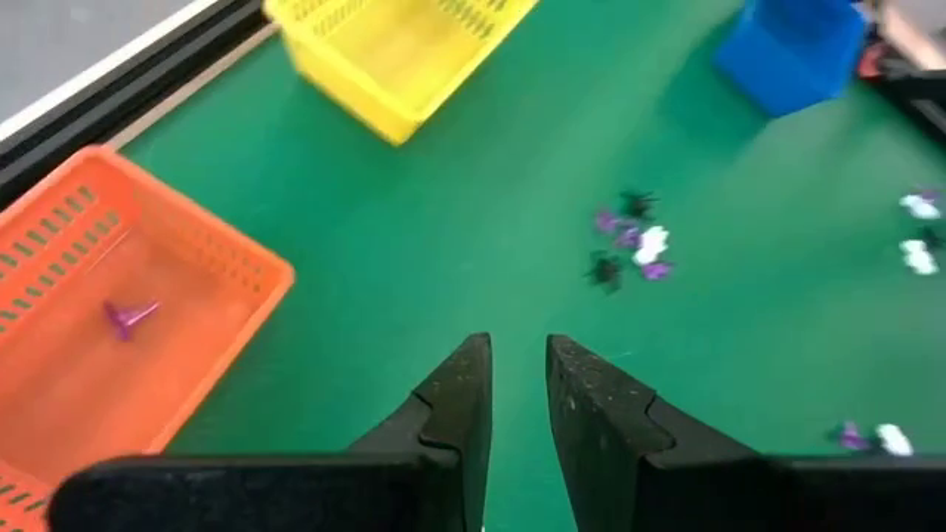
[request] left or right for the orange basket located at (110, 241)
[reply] With the gripper as reference, the orange basket located at (110, 241) sits to the left.
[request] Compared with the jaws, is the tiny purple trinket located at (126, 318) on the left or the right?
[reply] From the hand's current position, the tiny purple trinket located at (126, 318) is to the left.
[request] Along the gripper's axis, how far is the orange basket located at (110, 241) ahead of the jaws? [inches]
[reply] Along the tool axis, the orange basket located at (110, 241) sits beyond the tool tip by 6.0 in.
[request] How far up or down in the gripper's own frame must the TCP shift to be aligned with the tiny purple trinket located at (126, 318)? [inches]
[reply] The gripper's vertical error to the tiny purple trinket located at (126, 318), expressed in its own frame, is 2.1 in down.
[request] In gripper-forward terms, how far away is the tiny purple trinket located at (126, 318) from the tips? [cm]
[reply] Measured along the approach axis, the fingertips are short of the tiny purple trinket located at (126, 318) by 13.1 cm.
